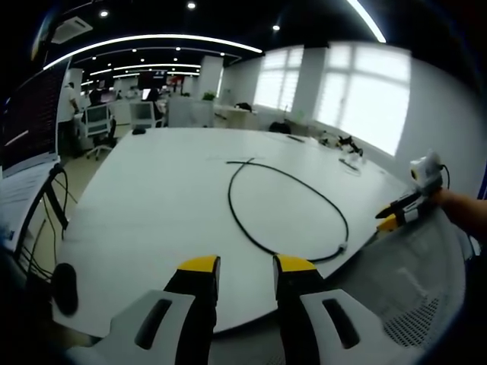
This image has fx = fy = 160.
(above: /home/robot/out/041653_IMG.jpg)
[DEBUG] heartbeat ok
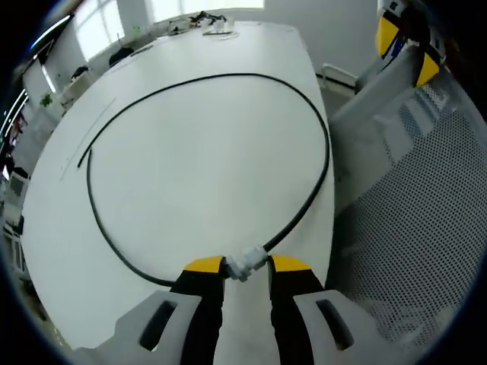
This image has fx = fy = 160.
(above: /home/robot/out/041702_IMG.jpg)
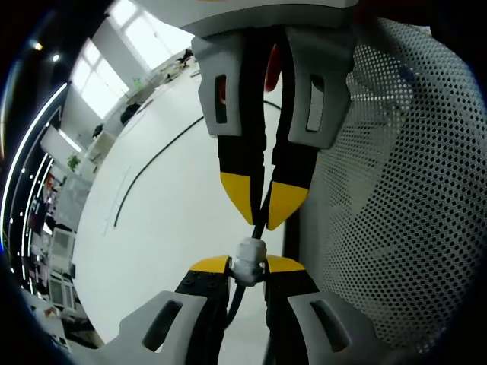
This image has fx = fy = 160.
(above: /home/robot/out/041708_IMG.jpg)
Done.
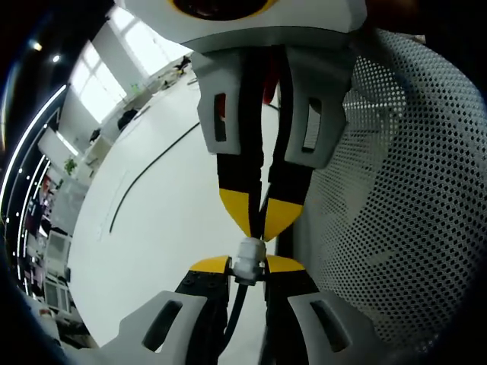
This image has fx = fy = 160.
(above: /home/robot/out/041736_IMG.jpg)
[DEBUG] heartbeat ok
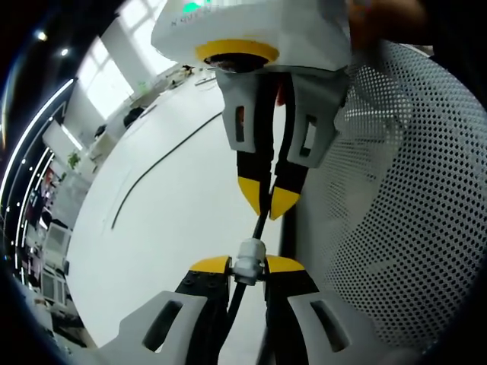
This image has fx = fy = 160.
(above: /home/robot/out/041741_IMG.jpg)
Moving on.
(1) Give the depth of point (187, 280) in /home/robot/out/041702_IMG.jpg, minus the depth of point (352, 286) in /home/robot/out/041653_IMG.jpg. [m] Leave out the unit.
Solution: -0.15
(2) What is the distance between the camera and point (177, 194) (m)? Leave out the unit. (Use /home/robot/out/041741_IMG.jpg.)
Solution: 0.33
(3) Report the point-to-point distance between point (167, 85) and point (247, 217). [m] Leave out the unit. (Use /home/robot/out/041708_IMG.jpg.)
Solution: 1.39
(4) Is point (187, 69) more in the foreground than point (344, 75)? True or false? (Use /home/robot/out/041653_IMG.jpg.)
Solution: False
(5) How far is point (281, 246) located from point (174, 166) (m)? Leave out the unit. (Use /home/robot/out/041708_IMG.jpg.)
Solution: 0.31
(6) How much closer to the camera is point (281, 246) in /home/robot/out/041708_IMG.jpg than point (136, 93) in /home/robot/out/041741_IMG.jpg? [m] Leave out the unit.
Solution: 1.91
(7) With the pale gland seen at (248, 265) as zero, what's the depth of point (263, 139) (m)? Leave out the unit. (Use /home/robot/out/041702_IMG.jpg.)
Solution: 0.13
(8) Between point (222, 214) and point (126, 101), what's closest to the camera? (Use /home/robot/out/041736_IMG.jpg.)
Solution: point (222, 214)
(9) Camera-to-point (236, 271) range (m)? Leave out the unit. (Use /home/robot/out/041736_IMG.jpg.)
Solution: 0.09
